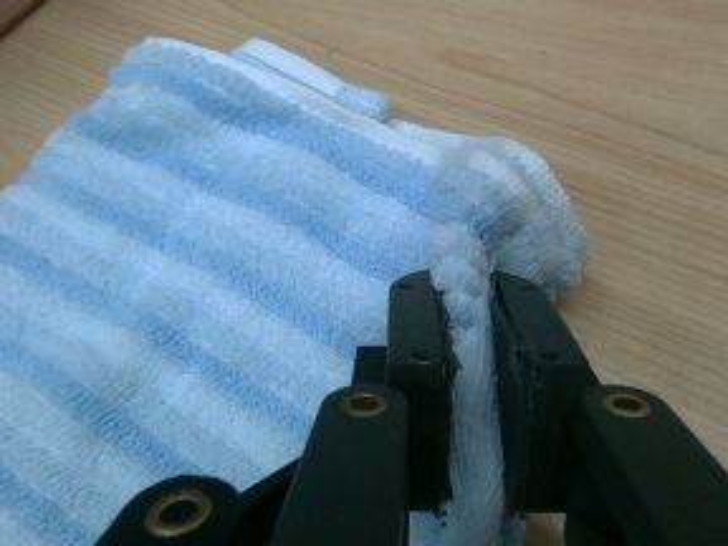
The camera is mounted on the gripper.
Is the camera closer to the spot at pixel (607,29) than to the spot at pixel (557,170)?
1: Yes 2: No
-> 2
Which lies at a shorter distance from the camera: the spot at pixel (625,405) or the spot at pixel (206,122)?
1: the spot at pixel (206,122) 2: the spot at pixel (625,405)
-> 2
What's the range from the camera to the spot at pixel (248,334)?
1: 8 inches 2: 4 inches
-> 2
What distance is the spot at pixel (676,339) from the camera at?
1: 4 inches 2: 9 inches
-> 1
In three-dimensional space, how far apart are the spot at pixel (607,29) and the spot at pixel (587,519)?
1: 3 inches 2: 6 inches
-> 2
